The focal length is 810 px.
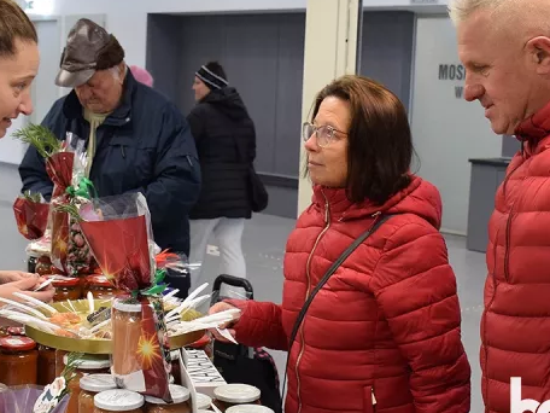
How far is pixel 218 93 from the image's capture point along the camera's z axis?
5600mm

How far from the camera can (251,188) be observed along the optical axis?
562cm

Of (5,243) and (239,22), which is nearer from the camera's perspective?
(5,243)

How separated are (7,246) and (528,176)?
22.3ft

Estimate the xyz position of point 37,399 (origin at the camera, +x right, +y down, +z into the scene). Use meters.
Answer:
(-0.43, 0.35, 1.47)

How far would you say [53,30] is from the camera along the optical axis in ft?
38.9

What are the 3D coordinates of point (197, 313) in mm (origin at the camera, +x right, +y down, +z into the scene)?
(-175, 240, 1825)

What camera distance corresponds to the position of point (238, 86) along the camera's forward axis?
11.5 meters

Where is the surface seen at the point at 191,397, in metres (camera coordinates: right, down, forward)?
(-0.15, 0.34, 1.46)

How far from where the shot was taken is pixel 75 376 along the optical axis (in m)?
1.52

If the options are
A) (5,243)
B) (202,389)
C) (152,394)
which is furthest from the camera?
(5,243)

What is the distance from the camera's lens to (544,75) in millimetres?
1505

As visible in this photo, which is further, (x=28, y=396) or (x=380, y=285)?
(x=380, y=285)

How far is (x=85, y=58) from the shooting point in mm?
3255

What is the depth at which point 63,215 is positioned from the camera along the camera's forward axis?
225 centimetres

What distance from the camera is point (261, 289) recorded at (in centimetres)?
659

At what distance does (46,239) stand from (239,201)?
303cm

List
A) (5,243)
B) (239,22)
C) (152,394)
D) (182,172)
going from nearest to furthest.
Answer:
1. (152,394)
2. (182,172)
3. (5,243)
4. (239,22)

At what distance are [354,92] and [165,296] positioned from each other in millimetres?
683

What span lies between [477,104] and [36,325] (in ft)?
27.5

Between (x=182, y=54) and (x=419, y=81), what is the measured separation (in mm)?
3771

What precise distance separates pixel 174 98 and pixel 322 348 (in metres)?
10.6

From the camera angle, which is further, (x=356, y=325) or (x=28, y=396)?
(x=356, y=325)
